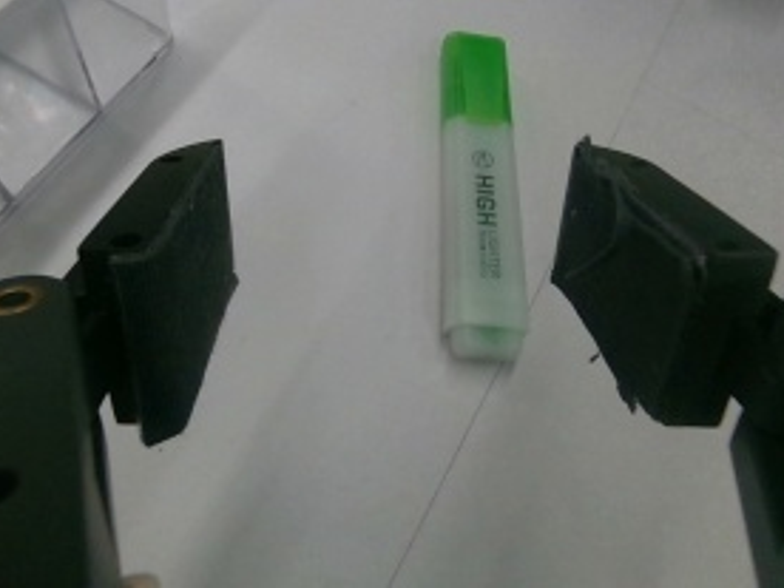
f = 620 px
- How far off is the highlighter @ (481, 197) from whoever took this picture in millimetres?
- 196mm
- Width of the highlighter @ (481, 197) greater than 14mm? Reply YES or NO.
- YES
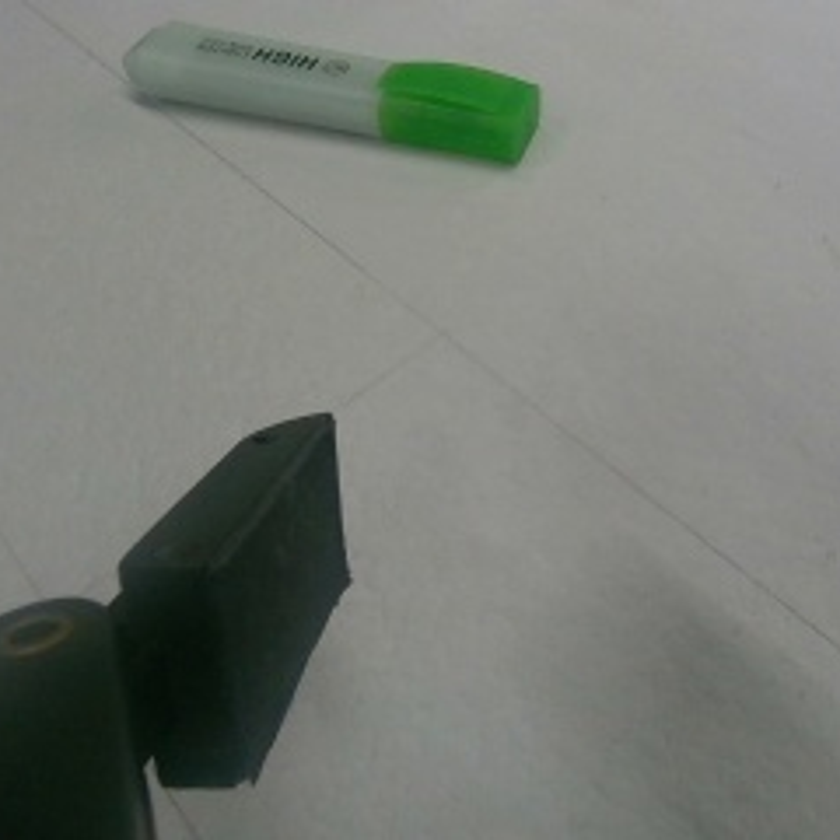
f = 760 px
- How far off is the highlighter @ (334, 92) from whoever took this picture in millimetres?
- 206mm
